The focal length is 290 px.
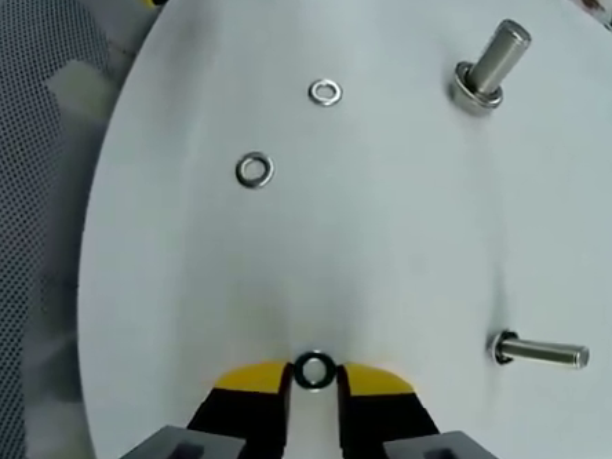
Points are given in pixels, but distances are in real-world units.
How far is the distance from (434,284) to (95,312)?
0.583 ft

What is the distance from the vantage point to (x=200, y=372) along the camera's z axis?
119 millimetres

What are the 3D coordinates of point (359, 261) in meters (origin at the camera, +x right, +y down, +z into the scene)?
(0.024, 0.014, 0.132)

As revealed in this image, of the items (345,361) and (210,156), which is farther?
(210,156)

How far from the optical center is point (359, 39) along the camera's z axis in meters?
0.166

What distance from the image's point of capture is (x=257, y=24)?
0.170 metres

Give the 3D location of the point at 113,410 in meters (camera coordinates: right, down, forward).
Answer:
(-0.106, 0.099, 0.112)

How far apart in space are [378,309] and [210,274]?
0.079m

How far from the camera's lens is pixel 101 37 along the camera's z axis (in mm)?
164

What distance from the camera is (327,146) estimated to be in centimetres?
14.5

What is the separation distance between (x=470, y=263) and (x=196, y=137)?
160mm

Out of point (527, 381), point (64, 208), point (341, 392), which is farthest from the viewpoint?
point (64, 208)

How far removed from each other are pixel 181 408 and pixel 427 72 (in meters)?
0.241

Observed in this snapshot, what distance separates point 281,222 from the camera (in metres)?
0.136

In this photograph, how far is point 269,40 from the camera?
165mm

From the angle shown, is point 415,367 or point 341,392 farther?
point 415,367

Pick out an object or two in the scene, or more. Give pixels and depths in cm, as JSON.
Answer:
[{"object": "held washer", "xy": [314, 371], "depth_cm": 12.0}, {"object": "small bolt", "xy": [536, 349], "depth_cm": 9.0}]

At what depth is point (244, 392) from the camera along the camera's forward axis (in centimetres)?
8.1
